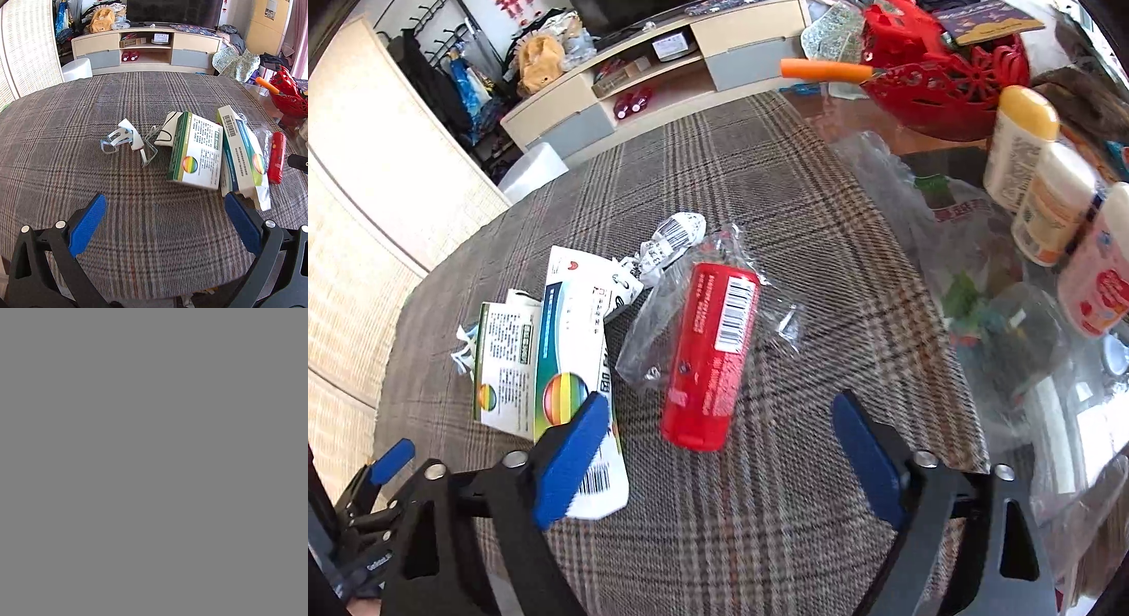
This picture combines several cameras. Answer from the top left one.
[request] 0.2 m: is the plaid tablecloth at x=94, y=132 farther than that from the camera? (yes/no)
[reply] yes
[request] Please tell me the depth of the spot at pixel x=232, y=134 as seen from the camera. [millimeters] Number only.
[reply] 187
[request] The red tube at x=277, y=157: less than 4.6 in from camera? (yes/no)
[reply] no
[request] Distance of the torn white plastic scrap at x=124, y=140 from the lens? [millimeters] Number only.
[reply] 235
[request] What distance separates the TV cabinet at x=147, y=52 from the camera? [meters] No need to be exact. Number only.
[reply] 1.40
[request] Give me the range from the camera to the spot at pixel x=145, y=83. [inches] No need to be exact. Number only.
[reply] 15
